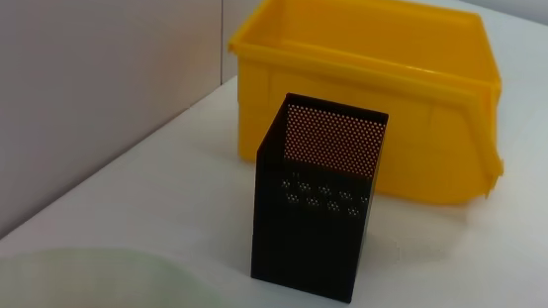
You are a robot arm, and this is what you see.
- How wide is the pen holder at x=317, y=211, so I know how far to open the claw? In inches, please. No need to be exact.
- 3 inches
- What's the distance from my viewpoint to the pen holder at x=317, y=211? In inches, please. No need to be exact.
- 15 inches
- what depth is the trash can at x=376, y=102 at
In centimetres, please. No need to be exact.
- 45 centimetres
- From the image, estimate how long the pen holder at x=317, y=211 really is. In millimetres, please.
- 130 millimetres
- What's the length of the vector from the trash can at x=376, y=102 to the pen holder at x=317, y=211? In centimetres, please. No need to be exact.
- 11 centimetres
